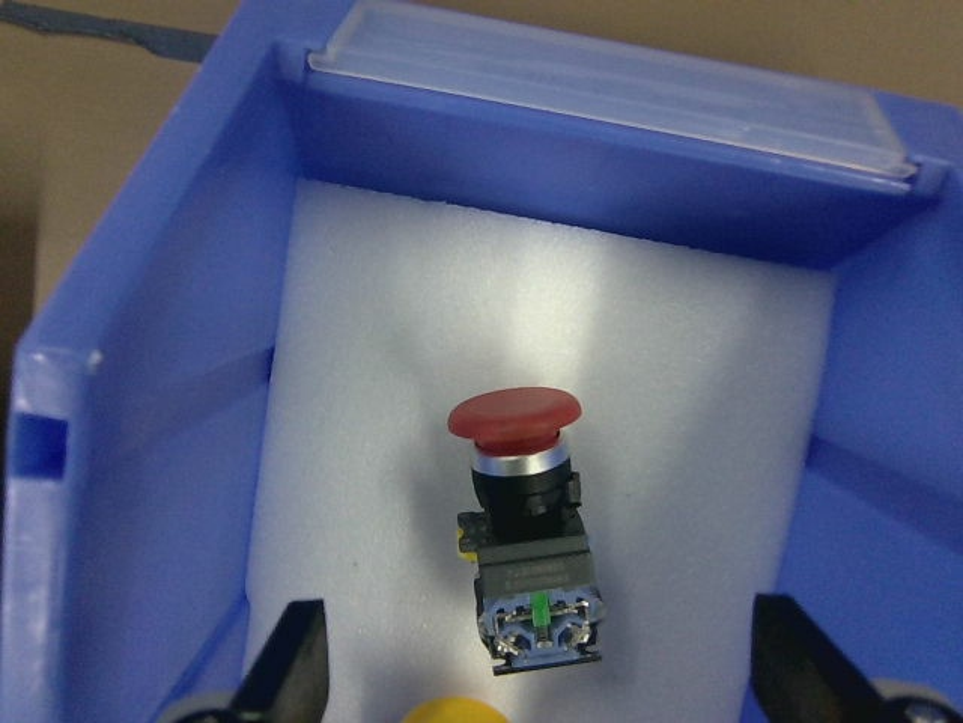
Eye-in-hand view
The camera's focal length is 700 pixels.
Q: Is the red button still farther away than 3.1 inches along the line the tool tip is pointing? Format: JSON
A: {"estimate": false}
Q: Is the white foam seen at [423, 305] still farther away than 1 inch along the line the tool tip is pointing? Format: JSON
A: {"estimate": true}
Q: does the gripper's pointing line pass within 1 inch of the white foam
Format: JSON
A: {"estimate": false}
